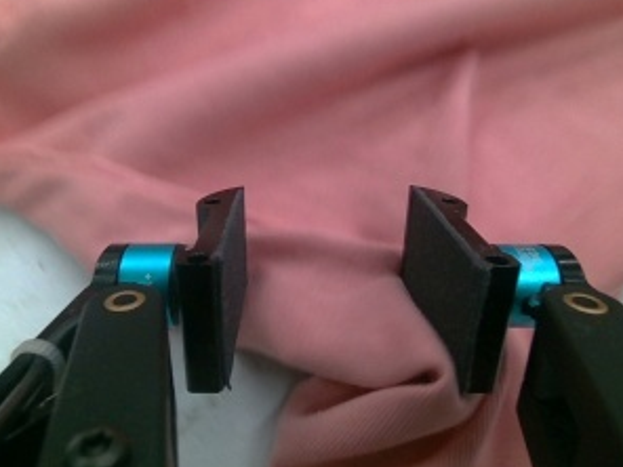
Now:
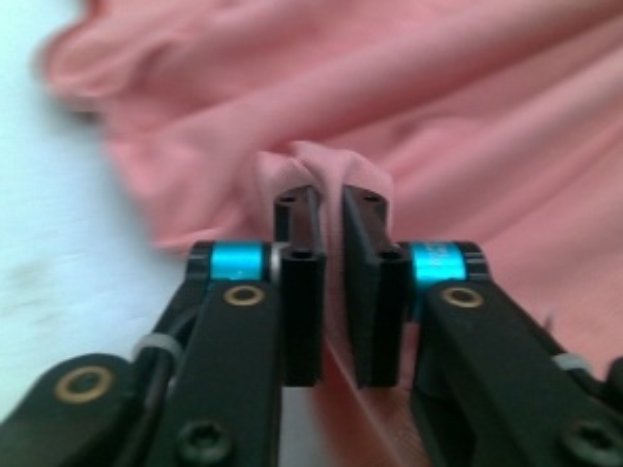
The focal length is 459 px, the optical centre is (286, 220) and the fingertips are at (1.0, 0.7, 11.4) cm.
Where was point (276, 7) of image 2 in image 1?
out of view
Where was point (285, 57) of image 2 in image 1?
[152, 48]
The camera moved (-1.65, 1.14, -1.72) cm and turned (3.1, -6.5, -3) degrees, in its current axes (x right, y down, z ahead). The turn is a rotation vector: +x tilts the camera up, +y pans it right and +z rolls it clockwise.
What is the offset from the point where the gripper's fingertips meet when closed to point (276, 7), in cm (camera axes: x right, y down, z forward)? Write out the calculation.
In image 1: out of view, so can't triangulate
Depth ≈ 16.5 cm
Right of the camera = (x - centre x) · depth / focal length = (276 - 286) · 16.5 / 459 = -0.4 cm
Down from the camera = (y - centre y) · depth / focal length = (7 - 220) · 16.5 / 459 = -7.7 cm
From the fingertips = (right, down, depth) - fingertips = (-0.4, -7.7, 16.5) - (1.0, 0.7, 11.4) = (-1.4, -8.4, 5.1) cm
Between the fingers? no
